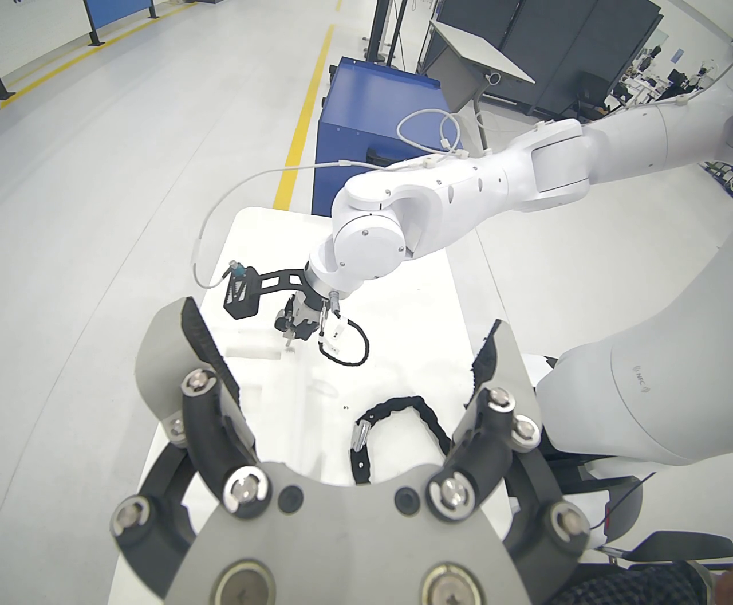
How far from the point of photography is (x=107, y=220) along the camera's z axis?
1.372 m

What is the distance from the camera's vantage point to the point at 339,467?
1.452ft

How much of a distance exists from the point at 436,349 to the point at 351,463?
300 mm

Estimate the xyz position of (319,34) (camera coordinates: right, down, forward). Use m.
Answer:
(-0.470, -4.103, 3.875)

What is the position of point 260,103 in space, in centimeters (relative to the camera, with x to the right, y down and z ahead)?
(-81.0, -182.3, 237.7)

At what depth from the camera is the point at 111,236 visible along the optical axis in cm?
132.1

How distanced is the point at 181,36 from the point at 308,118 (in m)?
2.453

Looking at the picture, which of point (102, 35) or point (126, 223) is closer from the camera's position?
point (126, 223)

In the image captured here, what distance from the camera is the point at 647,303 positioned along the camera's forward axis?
1.889 meters

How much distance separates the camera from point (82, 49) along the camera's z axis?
256.4cm

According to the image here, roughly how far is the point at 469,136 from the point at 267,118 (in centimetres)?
207.8

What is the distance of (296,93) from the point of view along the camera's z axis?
2.620 meters

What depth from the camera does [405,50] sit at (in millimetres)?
3559

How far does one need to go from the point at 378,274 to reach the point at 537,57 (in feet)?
15.836

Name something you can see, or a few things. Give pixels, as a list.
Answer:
- chain lock (426,418)

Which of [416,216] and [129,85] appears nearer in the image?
[416,216]

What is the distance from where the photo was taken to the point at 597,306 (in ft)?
5.802

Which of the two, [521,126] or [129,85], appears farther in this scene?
[521,126]
